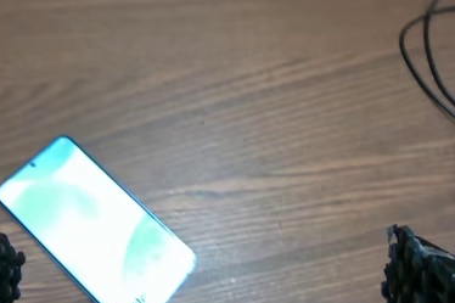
Ignoring left-right and up-down, how far ahead of the fingers along the gripper's pointing direction is the phone located at <116, 250> in m?
Answer: About 0.159 m
I need to line up with the phone located at <116, 250>. How far sideways in m?
Answer: 0.070 m to the left
